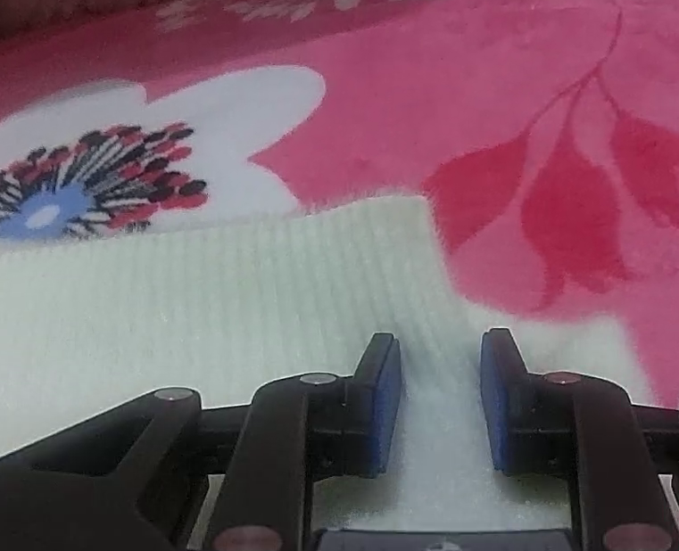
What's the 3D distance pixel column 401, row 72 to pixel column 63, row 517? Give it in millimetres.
280 millimeters
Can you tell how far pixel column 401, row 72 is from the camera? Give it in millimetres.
308 millimeters
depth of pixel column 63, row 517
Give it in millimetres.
63 millimeters
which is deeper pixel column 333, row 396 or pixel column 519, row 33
pixel column 519, row 33
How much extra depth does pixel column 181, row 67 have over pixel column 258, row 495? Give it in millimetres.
281 millimeters
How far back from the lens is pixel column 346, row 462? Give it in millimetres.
99 millimeters
